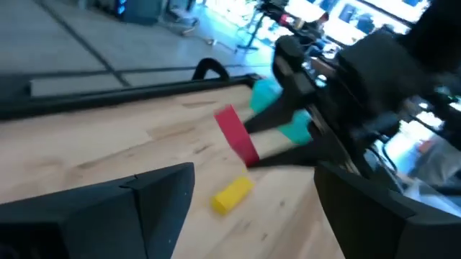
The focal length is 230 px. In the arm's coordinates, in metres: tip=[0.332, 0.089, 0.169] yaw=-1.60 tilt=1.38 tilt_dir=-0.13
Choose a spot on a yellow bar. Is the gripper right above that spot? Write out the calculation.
Yellow bar: at (230, 194)
Where the gripper would land: below the picture
Gap right in the picture ≈ 0.065 m
Gap up in the picture ≈ 0.144 m
Picture right, in the arm's axes = (cos(yaw), sin(yaw)) = (cos(-1.60), sin(-1.60)) = (-0.029, -1.000)
Picture up, in the arm's axes = (-sin(yaw), cos(yaw)) = (1.000, -0.029)
Move = gap right × picture right + gap up × picture up = 0.065 × (-0.029, -1.000) + 0.144 × (1.000, -0.029) = (0.142, -0.069) m
Target = tip + move = (0.332, 0.089) + (0.142, -0.069) = (0.474, 0.020) m
Length of the move = √(0.142² + (-0.069)²) = 0.158 m
Lined up (within 0.02 m)? 0.158 ≥ 0.02, so no
